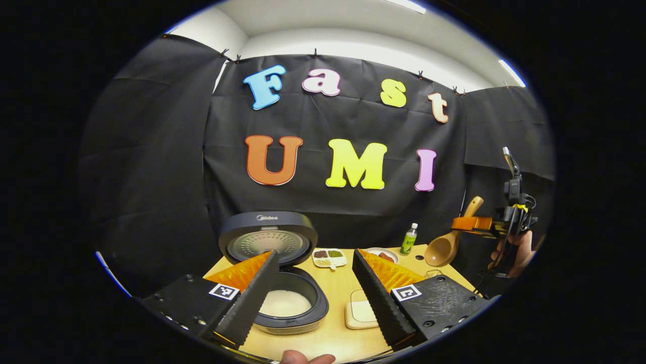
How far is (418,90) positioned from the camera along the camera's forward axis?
74.4 centimetres

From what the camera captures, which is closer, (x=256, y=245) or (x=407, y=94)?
(x=256, y=245)

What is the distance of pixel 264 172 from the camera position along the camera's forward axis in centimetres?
81.7

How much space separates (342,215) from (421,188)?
0.52 meters

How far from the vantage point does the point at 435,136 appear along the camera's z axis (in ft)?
2.54

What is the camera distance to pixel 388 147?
83.2cm

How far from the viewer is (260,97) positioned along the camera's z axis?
2.458 ft

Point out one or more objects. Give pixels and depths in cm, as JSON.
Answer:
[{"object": "divided dish", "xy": [329, 257], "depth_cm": 67.9}, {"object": "rice cooker", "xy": [287, 303], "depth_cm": 34.1}, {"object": "table", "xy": [343, 288], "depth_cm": 46.5}, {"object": "small green bottle", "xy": [408, 238], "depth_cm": 67.1}]

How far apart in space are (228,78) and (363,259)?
1174 millimetres

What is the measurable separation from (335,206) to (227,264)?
2.077ft

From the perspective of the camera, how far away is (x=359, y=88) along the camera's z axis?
0.76 meters

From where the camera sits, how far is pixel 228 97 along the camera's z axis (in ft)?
2.32

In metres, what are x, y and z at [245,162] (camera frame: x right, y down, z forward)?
(-0.411, -0.134, 0.796)

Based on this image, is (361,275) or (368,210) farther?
(368,210)

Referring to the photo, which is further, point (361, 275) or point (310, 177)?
point (310, 177)

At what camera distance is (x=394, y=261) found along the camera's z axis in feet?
2.03

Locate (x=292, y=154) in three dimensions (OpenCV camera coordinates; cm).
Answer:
(-15.3, -17.2, 82.3)

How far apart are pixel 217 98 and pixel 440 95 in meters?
1.42
